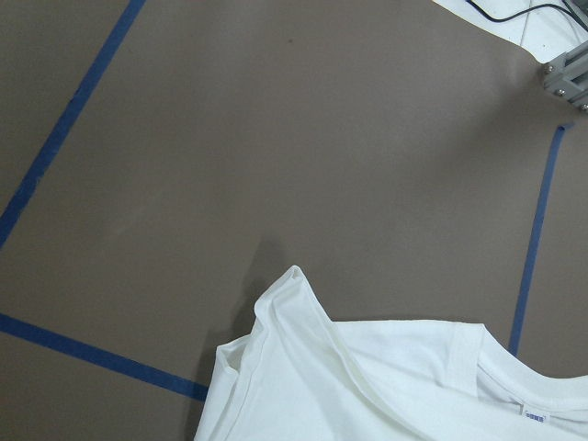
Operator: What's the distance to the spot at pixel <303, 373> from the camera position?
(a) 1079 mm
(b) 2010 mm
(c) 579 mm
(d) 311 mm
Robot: d
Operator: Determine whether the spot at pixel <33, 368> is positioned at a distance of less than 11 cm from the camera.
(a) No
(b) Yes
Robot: a
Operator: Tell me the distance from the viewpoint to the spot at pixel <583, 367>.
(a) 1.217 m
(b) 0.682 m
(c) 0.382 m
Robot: c
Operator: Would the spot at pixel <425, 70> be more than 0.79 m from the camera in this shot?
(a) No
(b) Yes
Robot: a
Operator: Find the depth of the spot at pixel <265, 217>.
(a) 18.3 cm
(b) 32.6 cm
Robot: b
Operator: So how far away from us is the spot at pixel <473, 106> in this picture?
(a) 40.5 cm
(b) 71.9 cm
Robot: a
